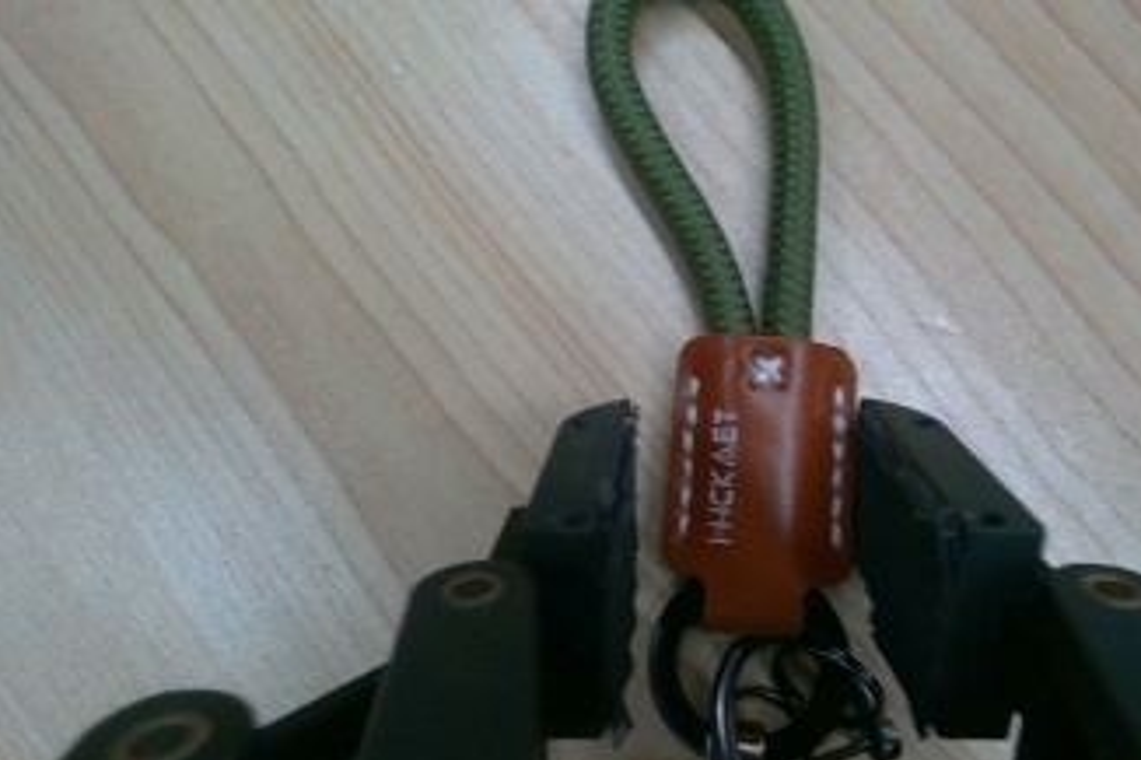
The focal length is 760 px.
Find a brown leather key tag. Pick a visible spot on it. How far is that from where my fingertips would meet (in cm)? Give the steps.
Where the fingertips would meet: pixel (741, 464), depth ≈ 11.2 cm
Brown leather key tag: pixel (757, 509), depth ≈ 9.6 cm
Ahead = object depth - fingertip depth = 9.6 - 11.2 = -1.6 cm
Right of the fingertips ≈ 0.1 cm
Down from the fingertips ≈ 0.5 cm
Straight-line distance = √(ahead² + right² + down²) = √((-1.6)² + 0.1² + 0.5²) = 1.7 cm
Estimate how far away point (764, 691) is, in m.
0.105
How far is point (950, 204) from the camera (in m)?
0.117
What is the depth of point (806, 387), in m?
0.088
